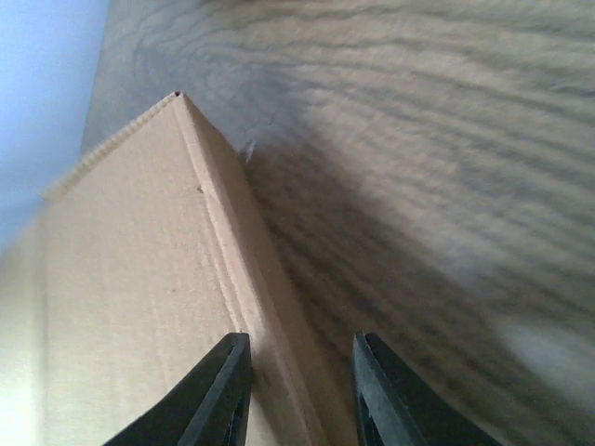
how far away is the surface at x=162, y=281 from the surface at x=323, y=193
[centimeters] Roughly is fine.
Somewhere around 7 cm.

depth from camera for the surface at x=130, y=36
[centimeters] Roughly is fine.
The camera is 42 cm from the surface at x=130, y=36.

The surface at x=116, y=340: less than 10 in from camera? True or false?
true

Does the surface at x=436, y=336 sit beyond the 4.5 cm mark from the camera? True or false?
true

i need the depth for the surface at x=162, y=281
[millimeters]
The surface at x=162, y=281 sits about 124 mm away.

